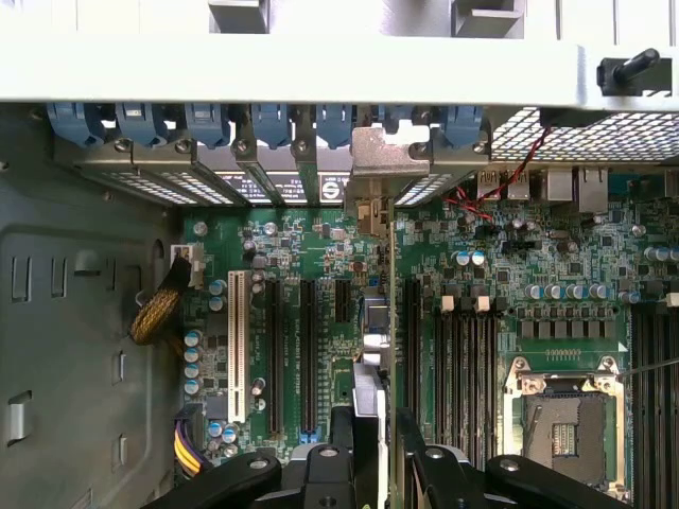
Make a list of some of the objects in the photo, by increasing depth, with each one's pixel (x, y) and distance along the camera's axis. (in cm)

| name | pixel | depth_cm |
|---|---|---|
| blue plastic clip | [81, 124] | 12.6 |
| blue plastic clip | [208, 123] | 12.8 |
| blue plastic clip | [143, 123] | 12.8 |
| blue plastic clip | [272, 125] | 12.9 |
| blue plastic clip | [333, 121] | 12.9 |
| blue plastic clip | [460, 124] | 13.0 |
| blue plastic clip | [389, 117] | 13.6 |
| yellow wire | [183, 455] | 21.2 |
| white PCI slot | [239, 281] | 23.9 |
| black memory slot | [274, 296] | 24.9 |
| black memory slot | [308, 338] | 25.0 |
| black expansion slot | [412, 296] | 25.1 |
| red wire | [471, 206] | 25.1 |
| black expansion slot | [343, 287] | 25.1 |
| black expansion slot | [473, 381] | 25.2 |
| black memory slot | [441, 322] | 25.2 |
| green computer motherboard | [503, 322] | 25.5 |
| black expansion slot | [655, 327] | 25.6 |
| black memory slot | [657, 383] | 25.6 |

